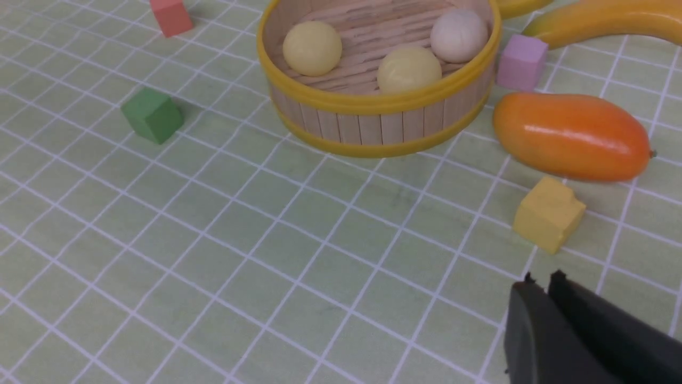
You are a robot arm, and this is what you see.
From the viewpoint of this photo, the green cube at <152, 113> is 44.7 cm away.
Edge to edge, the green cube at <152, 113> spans 4.9 cm.
